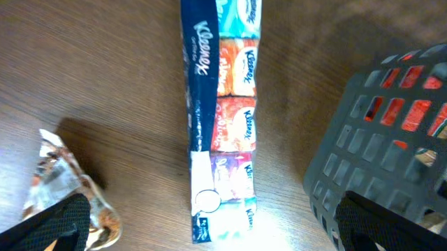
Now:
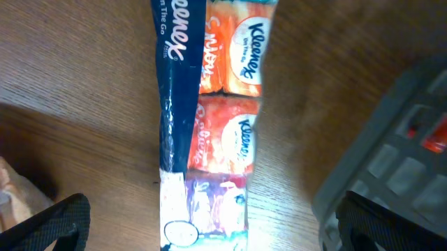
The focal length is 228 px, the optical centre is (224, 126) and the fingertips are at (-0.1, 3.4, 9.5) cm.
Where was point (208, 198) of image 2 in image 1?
[226, 170]
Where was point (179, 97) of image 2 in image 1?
[205, 98]
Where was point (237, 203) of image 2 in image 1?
[247, 173]
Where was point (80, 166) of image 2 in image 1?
[123, 164]
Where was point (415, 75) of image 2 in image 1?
[359, 77]
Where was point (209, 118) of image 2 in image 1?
[224, 112]
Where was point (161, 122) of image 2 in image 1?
[192, 116]
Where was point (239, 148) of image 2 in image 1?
[245, 130]
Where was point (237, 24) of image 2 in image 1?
[238, 51]
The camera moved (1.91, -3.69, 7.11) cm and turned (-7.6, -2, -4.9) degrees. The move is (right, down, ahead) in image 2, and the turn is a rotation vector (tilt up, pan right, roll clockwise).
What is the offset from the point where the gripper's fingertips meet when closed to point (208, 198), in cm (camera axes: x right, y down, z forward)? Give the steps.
Same point in image 1: (226, 170)
Lens distortion: small
Without the rotation = (226, 170) rotated by (7.6, 2, 4.9) degrees = (231, 140)
Parallax in y = 140 - 198 = -58 px
Pixels from centre = 140 - 126 = 14 px
Depth = (focal length · move down - pixels from centre · move ahead) / parallax = (228 · (-3.69) - 14 · 7.11) / (-58) = (-841.32 - 99.54) / (-58) = -940.86 / (-58) = 16.2 cm
Right of the camera = (x - centre x) · depth / focal length = (208 - 224) · 16.2 / 228 = -1.1 cm
Down from the camera = (y - centre y) · depth / focal length = (198 - 126) · 16.2 / 228 = 5.1 cm
From the fingertips = (right, down, depth) - fingertips = (-1.1, 5.1, 16.2) - (-0.1, 3.4, 9.5) = (-1.0, 1.7, 6.7) cm
Between the fingers? no
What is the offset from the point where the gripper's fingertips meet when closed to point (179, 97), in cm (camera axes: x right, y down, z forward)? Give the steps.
Same point in image 1: (205, 98)
Lens distortion: small
Without the rotation = (205, 98) rotated by (7.6, 2, 4.9) degrees = (216, 66)
Parallax in x = 216 - 179 = 37 px
Pixels from centre = 216 - 224 = -8 px
Depth = (focal length · move right - pixels from centre · move ahead) / parallax = (228 · 1.91 - (-8) · 7.11) / 37 = (435.48 - (-56.88)) / 37 = 492.36 / 37 = 13.3 cm
Right of the camera = (x - centre x) · depth / focal length = (179 - 224) · 13.3 / 228 = -2.6 cm
Down from the camera = (y - centre y) · depth / focal length = (97 - 126) · 13.3 / 228 = -1.7 cm
From the fingertips = (right, down, depth) - fingertips = (-2.6, -1.7, 13.3) - (-0.1, 3.4, 9.5) = (-2.5, -5.1, 3.8) cm
Between the fingers? no
